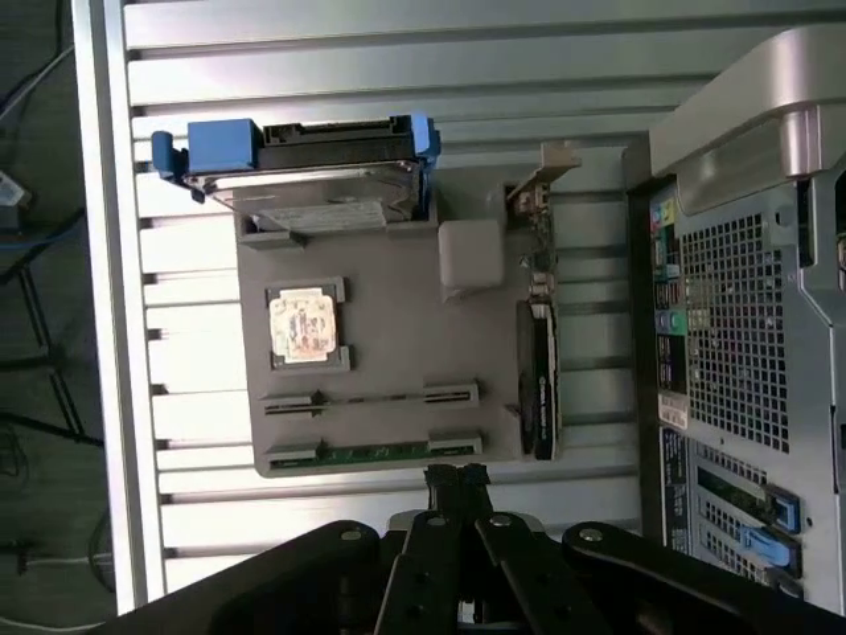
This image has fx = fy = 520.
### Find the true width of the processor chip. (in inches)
1.7 inches.

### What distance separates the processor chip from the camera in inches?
13.7 inches.

